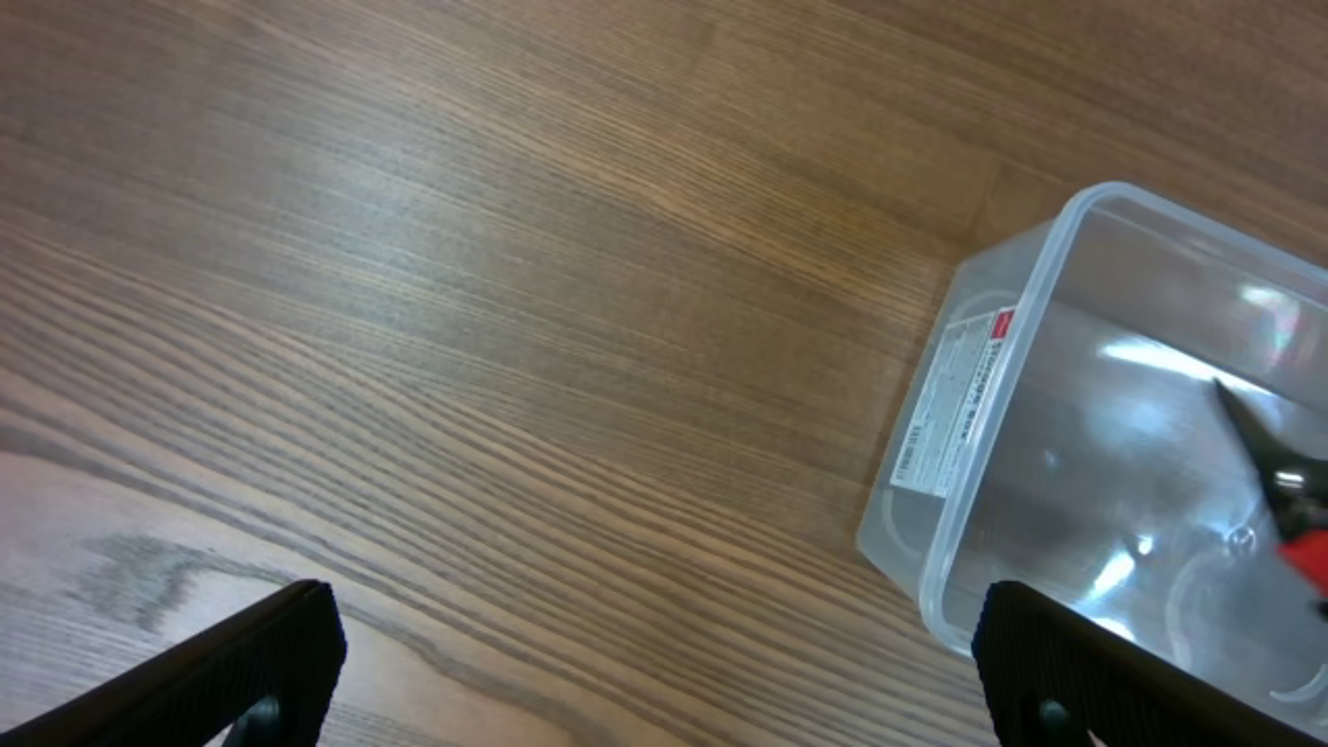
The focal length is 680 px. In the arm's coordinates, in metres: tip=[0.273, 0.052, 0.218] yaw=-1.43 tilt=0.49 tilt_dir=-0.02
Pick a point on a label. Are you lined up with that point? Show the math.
Label: at (938, 434)
Where the gripper would land: (621, 457)
Error right in the image ≈ 0.123 m
Error up in the image ≈ 0.016 m
Image right, in the arm's axes = (cos(yaw), sin(yaw)) = (cos(-1.43), sin(-1.43)) = (0.140, -0.990)
Image up, in the arm's axes = (-sin(yaw), cos(yaw)) = (0.990, 0.140)
Move = error right * image right + error up * image up = 0.123 * (0.140, -0.990) + 0.016 * (0.990, 0.140) = (0.033, -0.120) m
Goal = tip + move = (0.273, 0.052) + (0.033, -0.120) = (0.306, -0.068) m
Length of the move = sqrt(0.033^2 + (-0.120)^2) = 0.124 m
Lined up (within 0.02 m)? 0.124 >= 0.02, so no
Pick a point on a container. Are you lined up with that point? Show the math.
Container: at (1067, 486)
Where the gripper would land: (621, 457)
Error right in the image ≈ 0.231 m
Error up in the image ≈ -0.016 m
Image right, in the arm's axes = (cos(yaw), sin(yaw)) = (cos(-1.43), sin(-1.43)) = (0.140, -0.990)
Image up, in the arm's axes = (-sin(yaw), cos(yaw)) = (0.990, 0.140)
Move = error right * image right + error up * image up = 0.231 * (0.140, -0.990) + (-0.016) * (0.990, 0.140) = (0.017, -0.231) m
Goal = tip + move = (0.273, 0.052) + (0.017, -0.231) = (0.290, -0.179) m
Length of the move = sqrt(0.017^2 + (-0.231)^2) = 0.232 m
Lined up (within 0.02 m)? 0.232 >= 0.02, so no
